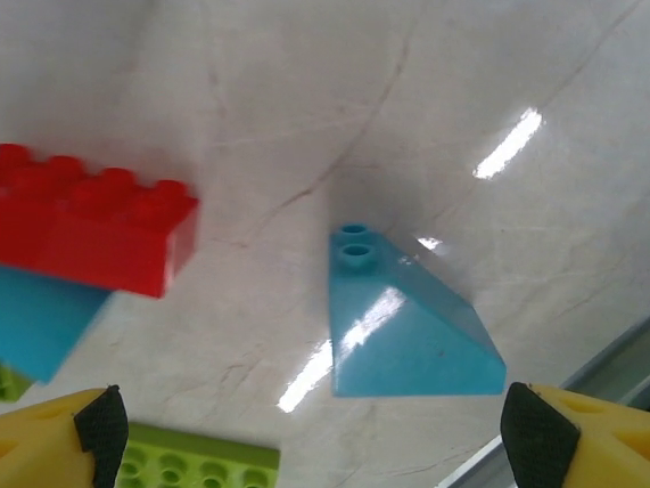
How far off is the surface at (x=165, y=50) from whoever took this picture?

0.122 meters

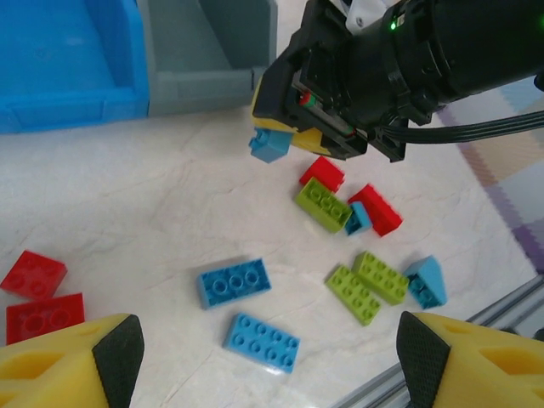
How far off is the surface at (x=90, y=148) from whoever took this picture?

0.332 meters

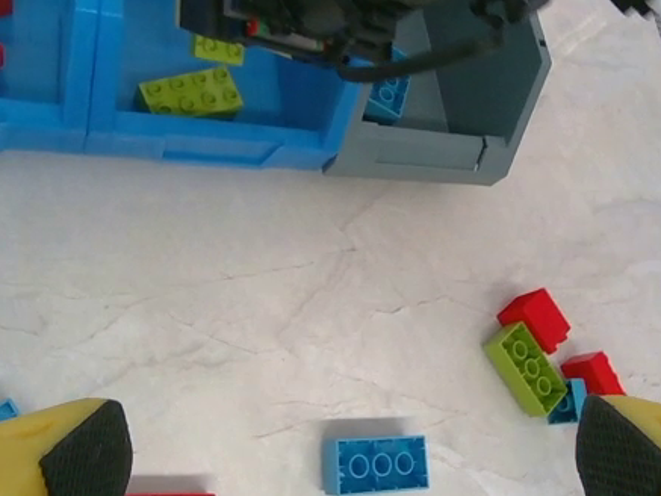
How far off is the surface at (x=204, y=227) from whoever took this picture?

0.390 meters

